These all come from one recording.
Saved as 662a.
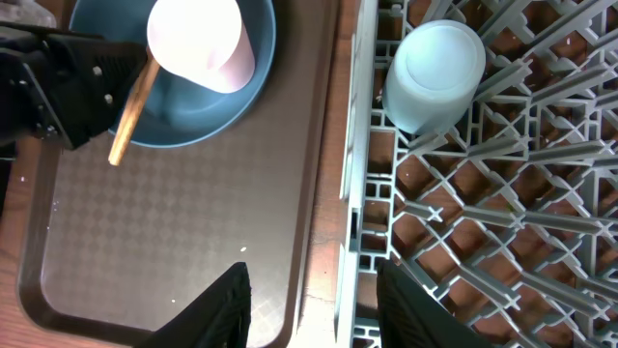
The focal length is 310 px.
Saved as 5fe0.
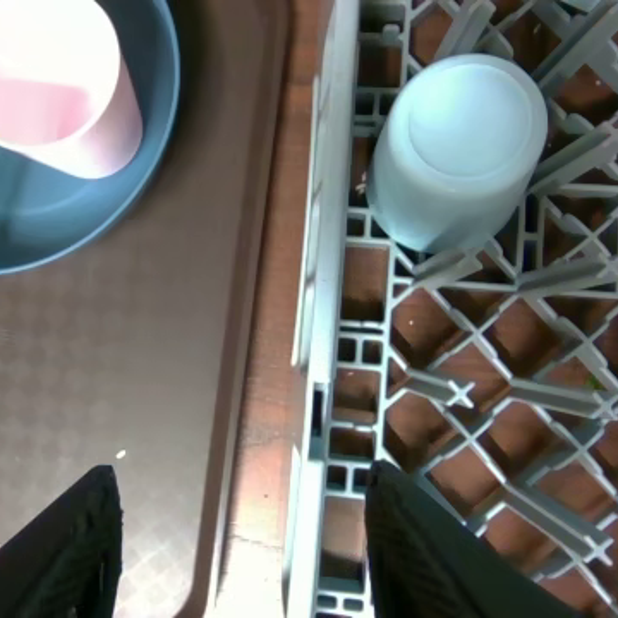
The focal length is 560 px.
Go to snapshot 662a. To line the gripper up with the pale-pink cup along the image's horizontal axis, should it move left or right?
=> left
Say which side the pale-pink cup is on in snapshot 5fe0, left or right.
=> left
